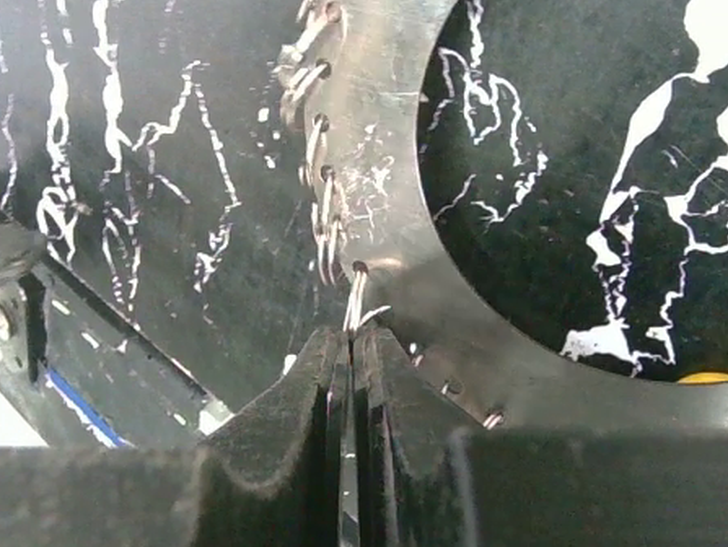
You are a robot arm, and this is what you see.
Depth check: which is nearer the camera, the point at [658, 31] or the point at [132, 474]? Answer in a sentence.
It looks like the point at [132, 474] is nearer.
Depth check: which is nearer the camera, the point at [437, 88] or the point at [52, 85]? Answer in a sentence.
It looks like the point at [437, 88] is nearer.
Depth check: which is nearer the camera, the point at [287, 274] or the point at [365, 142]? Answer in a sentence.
It looks like the point at [365, 142] is nearer.
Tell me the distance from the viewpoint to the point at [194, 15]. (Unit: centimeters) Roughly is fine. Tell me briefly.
18cm, roughly.
